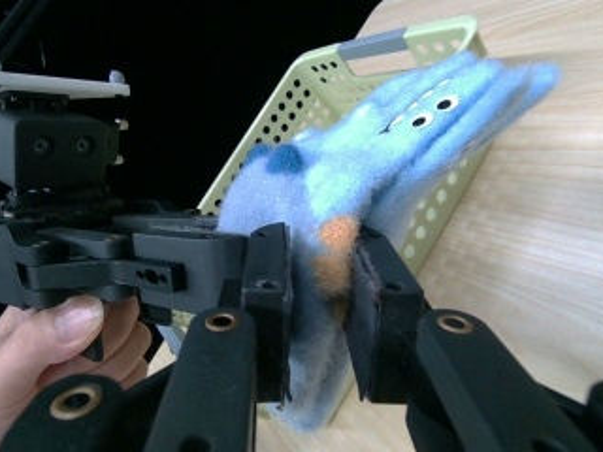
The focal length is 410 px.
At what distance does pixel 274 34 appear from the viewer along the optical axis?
1.00 m

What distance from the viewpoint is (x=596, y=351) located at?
0.21 metres

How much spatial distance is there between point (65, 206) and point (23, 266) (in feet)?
0.16

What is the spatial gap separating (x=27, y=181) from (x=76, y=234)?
0.06m

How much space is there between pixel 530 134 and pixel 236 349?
301mm

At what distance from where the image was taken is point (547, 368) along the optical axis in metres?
0.22

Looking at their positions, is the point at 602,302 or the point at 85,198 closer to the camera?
the point at 85,198

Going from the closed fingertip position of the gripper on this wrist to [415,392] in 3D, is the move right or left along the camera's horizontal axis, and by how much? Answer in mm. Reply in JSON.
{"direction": "right", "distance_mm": 19}

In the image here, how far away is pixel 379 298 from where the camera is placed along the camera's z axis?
74mm

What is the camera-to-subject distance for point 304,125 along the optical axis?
0.44 m

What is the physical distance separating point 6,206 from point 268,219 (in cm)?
12.5

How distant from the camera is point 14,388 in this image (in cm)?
15.3

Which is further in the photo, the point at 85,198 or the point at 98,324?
the point at 85,198

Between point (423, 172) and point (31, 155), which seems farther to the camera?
point (31, 155)

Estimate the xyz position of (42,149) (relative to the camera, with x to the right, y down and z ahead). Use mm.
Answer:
(-112, -33, 169)

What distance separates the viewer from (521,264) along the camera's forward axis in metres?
0.25

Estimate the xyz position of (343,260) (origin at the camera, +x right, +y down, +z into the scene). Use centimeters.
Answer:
(1.0, 0.8, 9.5)

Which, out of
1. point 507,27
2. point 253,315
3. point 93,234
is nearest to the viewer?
point 253,315

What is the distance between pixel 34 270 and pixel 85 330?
31 mm

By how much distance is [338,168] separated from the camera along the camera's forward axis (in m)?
0.10

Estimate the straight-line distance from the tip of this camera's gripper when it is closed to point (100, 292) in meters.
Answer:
0.07

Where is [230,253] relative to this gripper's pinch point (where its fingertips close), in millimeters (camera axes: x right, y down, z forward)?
(-21, 1, 5)

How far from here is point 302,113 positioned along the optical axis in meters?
0.43

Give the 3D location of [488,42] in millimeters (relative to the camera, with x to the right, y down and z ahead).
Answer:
(166, -164, 375)

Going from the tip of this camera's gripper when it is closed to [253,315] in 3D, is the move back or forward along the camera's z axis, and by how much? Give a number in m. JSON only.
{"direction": "back", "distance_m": 0.040}

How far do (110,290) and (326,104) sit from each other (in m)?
0.36

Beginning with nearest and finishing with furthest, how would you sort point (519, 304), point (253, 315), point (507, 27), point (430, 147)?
point (253, 315) → point (430, 147) → point (519, 304) → point (507, 27)
